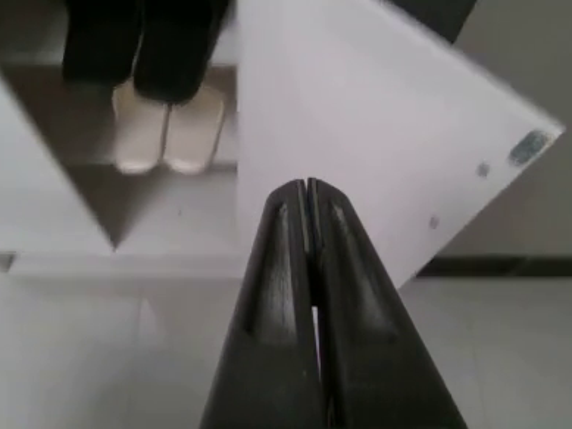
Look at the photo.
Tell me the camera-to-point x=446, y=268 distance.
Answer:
1.134 metres
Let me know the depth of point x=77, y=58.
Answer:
0.563 metres
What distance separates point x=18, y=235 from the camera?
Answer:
0.895 metres
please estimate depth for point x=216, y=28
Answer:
0.589 metres
